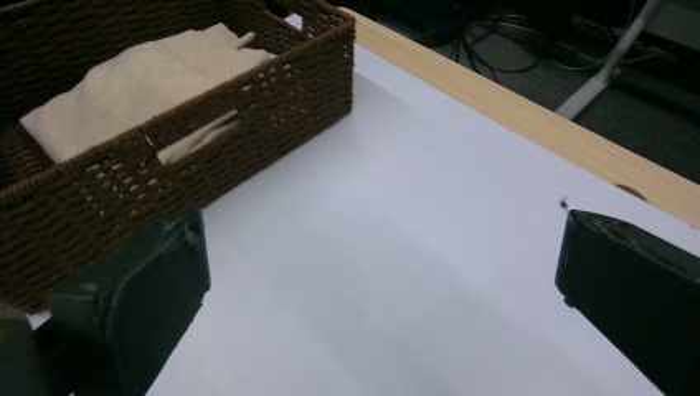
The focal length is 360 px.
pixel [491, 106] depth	48.8cm
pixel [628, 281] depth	7.0cm
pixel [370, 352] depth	28.8cm
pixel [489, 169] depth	40.0cm
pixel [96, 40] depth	42.7cm
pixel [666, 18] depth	125.0cm
